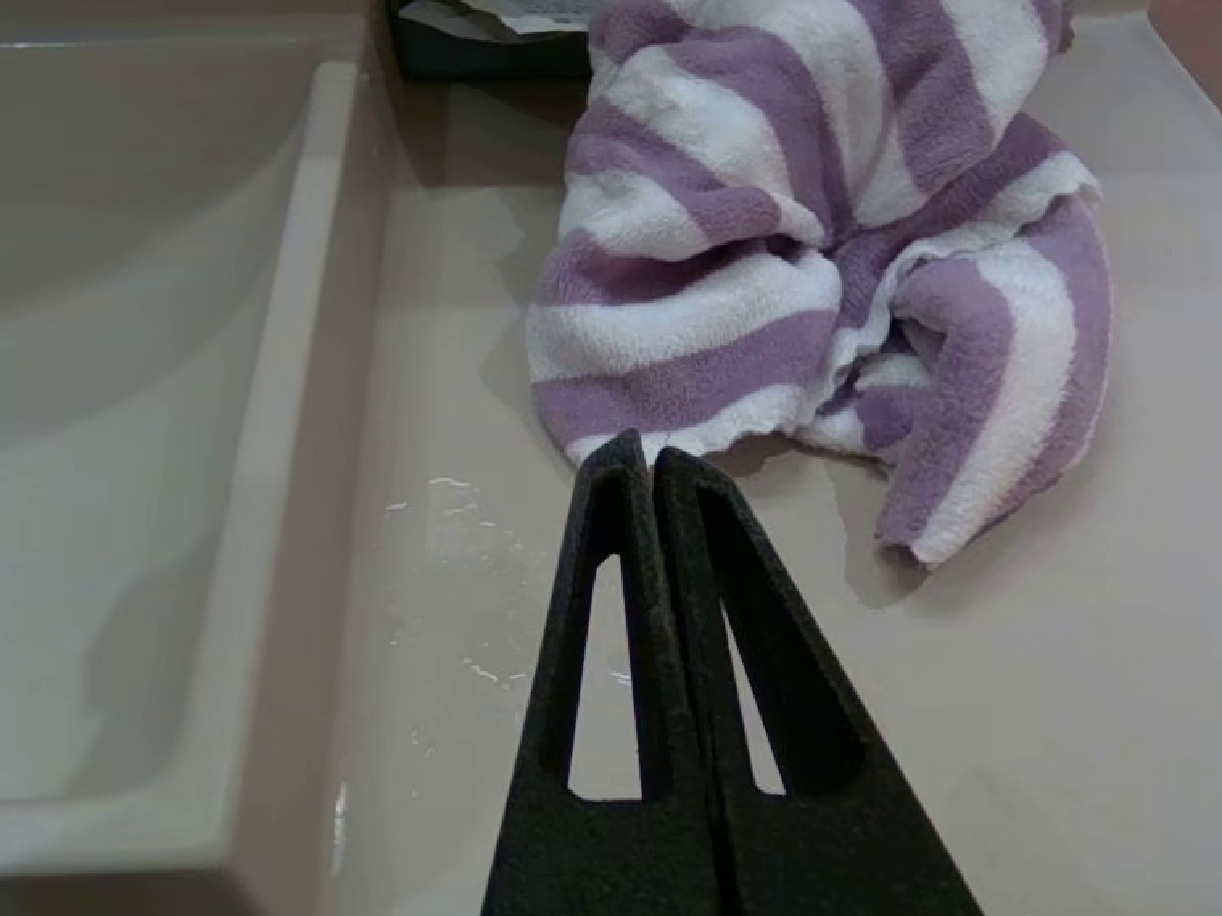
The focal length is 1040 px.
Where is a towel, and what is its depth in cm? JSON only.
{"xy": [820, 239], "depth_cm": 31.7}
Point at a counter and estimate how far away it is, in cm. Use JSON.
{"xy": [1158, 709], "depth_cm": 26.5}
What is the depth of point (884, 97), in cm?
30.6
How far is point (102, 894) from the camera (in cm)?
20.3
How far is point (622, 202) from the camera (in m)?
0.30
